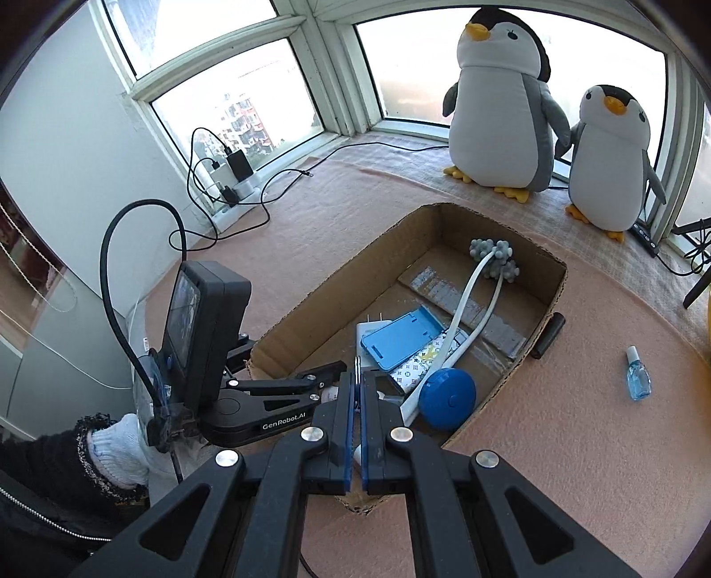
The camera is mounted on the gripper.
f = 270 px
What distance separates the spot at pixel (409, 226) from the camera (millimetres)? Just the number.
281
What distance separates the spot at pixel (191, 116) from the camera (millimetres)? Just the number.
398
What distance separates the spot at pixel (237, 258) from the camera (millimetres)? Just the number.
435
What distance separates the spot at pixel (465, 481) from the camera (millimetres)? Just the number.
60
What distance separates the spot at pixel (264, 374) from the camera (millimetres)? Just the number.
247
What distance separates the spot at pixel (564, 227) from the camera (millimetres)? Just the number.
290
